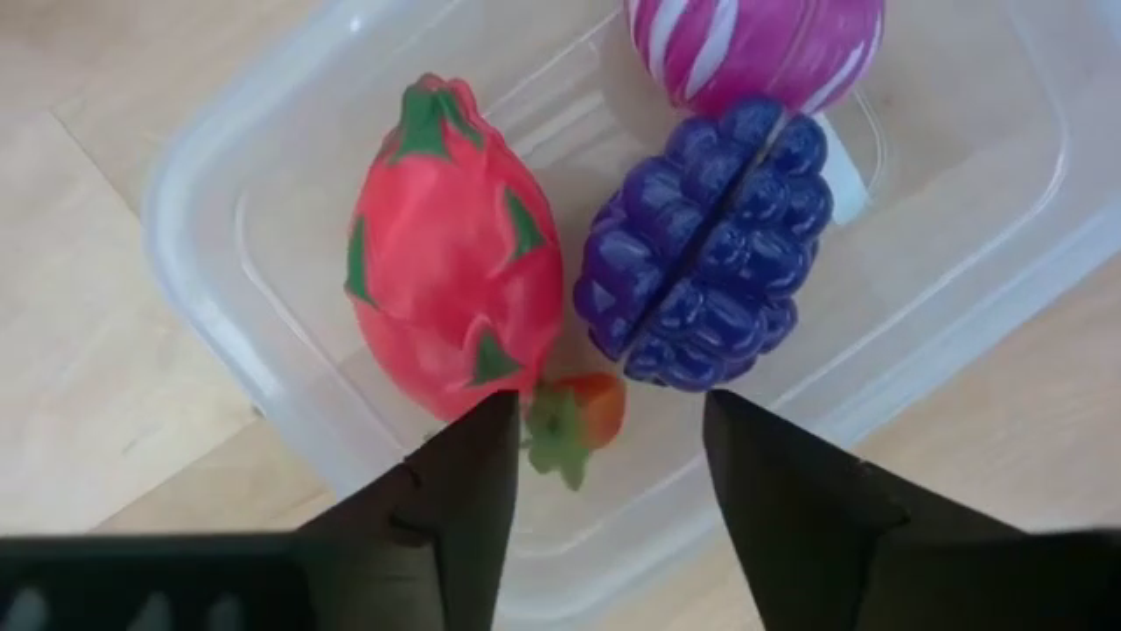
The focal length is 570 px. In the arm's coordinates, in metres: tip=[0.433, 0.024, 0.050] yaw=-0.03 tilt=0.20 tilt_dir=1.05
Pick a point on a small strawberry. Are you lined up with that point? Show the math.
Small strawberry: at (578, 418)
Spot straight below the gripper: (586, 360)
Offset right in the image ≈ -0.004 m
Offset up in the image ≈ -0.012 m
Image right, in the arm's axes = (cos(yaw), sin(yaw)) = (cos(-0.03), sin(-0.03)) = (1.000, -0.030)
Image up, in the arm's axes = (-sin(yaw), cos(yaw)) = (0.030, 1.000)
Move = offset right · image right + offset up · image up = -0.004 · (1.000, -0.030) + (-0.012) · (0.030, 1.000) = (-0.004, -0.012) m
Target = tip + move = (0.433, 0.024) + (-0.004, -0.012) = (0.429, 0.012) m
Length of the move = √((-0.004)² + (-0.012)²) = 0.013 m
Lined up (within 0.02 m)? 0.013 < 0.02, so yes
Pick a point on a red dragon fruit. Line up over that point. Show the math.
Red dragon fruit: at (452, 263)
Spot straight below the gripper: (586, 360)
Offset right in the image ≈ -0.031 m
Offset up in the image ≈ 0.030 m
Image right, in the arm's axes = (cos(yaw), sin(yaw)) = (cos(-0.03), sin(-0.03)) = (1.000, -0.030)
Image up, in the arm's axes = (-sin(yaw), cos(yaw)) = (0.030, 1.000)
Move = offset right · image right + offset up · image up = -0.031 · (1.000, -0.030) + 0.030 · (0.030, 1.000) = (-0.030, 0.031) m
Target = tip + move = (0.433, 0.024) + (-0.030, 0.031) = (0.403, 0.055) m
Length of the move = √((-0.030)² + 0.031²) = 0.043 m
Already lined up (within 0.02 m)? 0.043 ≥ 0.02, so no
